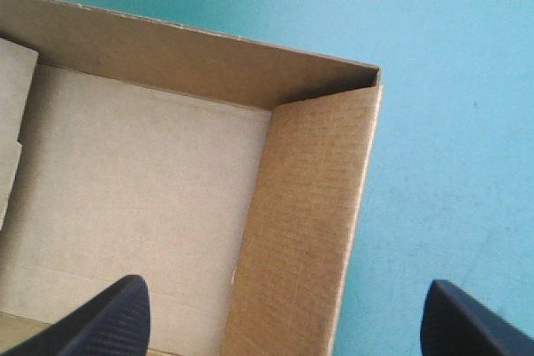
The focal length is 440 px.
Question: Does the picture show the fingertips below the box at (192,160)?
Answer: yes

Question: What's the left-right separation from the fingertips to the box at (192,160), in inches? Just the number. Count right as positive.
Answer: -2.5

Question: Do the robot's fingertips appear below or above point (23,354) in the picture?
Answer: above

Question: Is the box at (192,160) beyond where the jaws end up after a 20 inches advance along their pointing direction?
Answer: no

